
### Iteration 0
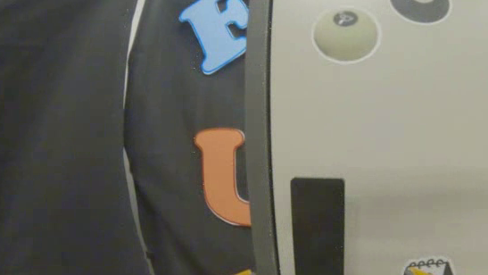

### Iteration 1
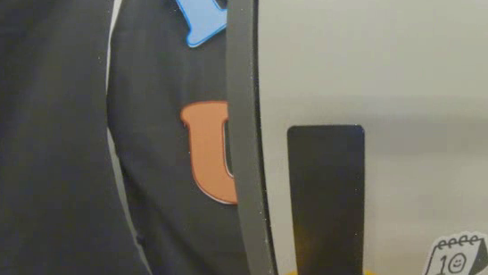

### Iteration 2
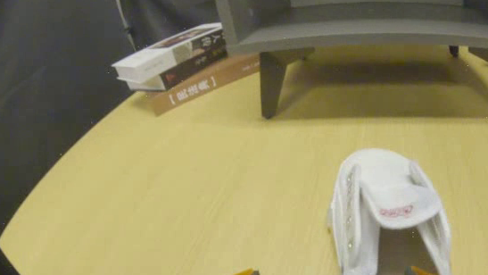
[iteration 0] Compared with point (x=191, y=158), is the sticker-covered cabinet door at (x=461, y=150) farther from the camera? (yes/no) no
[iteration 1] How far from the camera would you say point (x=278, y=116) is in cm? ~15 cm
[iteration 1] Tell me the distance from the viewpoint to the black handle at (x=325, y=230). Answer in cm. ~11 cm
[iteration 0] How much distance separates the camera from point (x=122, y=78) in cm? ~91 cm
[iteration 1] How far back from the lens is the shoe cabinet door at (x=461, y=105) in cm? ~11 cm
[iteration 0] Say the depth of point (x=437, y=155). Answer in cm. ~15 cm
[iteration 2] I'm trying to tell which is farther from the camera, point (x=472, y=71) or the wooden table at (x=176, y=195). point (x=472, y=71)
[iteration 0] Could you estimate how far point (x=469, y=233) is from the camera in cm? ~14 cm
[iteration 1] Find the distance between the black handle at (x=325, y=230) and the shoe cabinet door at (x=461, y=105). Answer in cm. ~10 cm
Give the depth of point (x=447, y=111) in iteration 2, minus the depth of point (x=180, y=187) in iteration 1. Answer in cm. -47 cm
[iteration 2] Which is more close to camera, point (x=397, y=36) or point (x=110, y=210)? point (x=397, y=36)
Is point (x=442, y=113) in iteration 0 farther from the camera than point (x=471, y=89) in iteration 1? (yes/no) yes
